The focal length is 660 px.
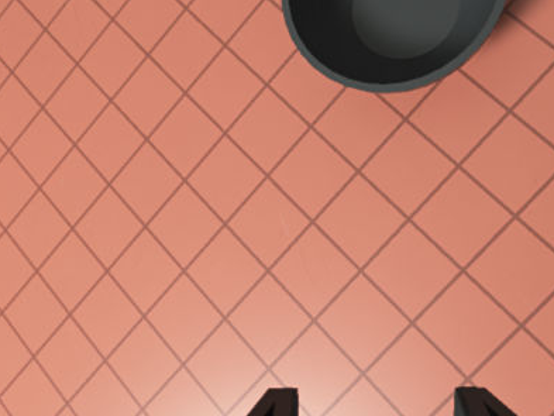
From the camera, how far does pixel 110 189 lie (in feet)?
1.051

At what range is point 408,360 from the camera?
264 millimetres

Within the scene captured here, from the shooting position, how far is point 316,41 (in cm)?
26.3

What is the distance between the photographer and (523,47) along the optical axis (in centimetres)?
25.3

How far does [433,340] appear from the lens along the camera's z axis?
0.261 m

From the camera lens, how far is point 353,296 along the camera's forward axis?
0.274 metres

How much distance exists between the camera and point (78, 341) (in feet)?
1.057

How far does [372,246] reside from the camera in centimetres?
27.2

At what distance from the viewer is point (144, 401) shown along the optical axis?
307mm
